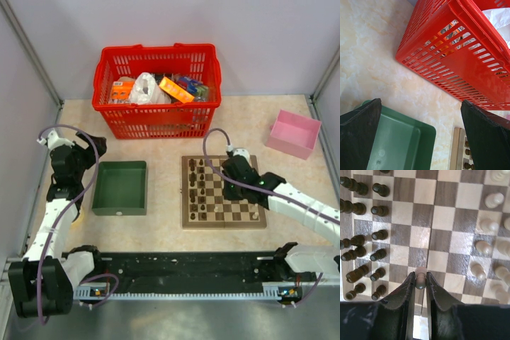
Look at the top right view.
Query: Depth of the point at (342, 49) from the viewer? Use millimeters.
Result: 287
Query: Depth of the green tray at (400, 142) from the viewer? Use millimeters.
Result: 320
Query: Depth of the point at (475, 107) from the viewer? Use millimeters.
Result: 118
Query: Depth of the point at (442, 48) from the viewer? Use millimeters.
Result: 273
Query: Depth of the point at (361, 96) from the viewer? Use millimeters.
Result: 291
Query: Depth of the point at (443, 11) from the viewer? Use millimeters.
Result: 200
